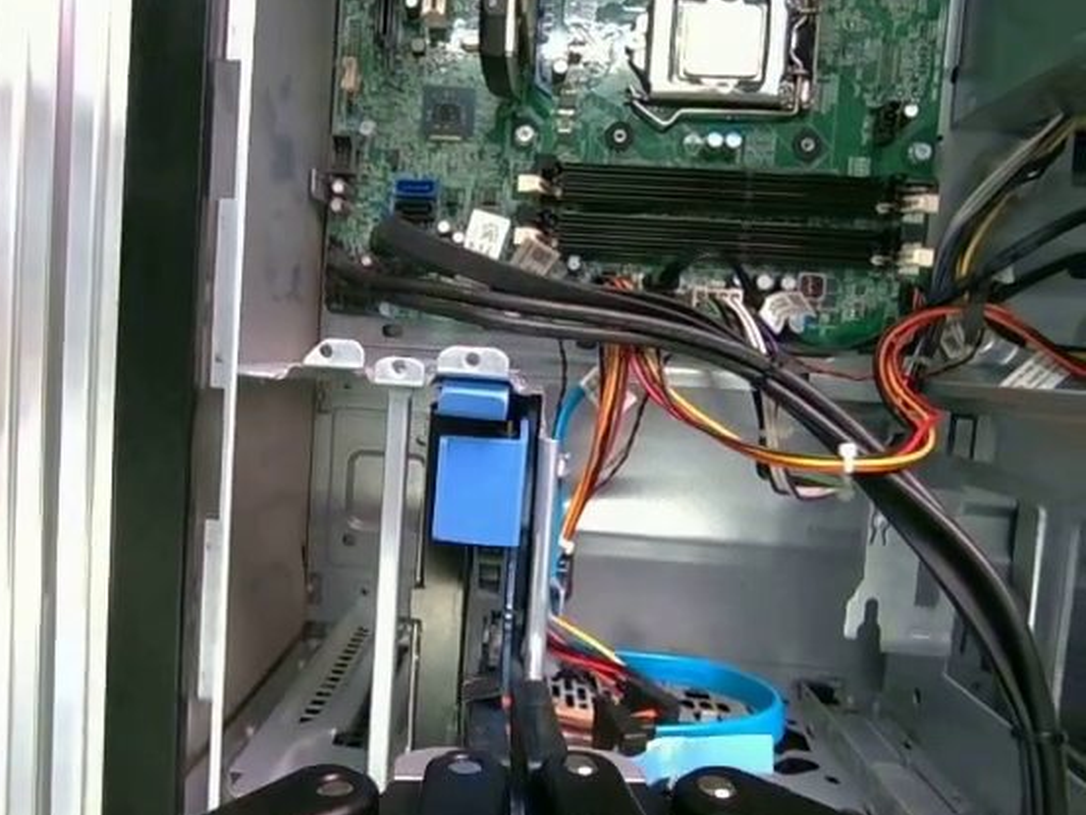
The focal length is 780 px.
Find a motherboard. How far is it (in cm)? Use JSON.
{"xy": [690, 105], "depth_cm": 31.6}
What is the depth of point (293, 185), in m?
0.30
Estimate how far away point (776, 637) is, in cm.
34.1
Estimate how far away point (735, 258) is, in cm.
30.9
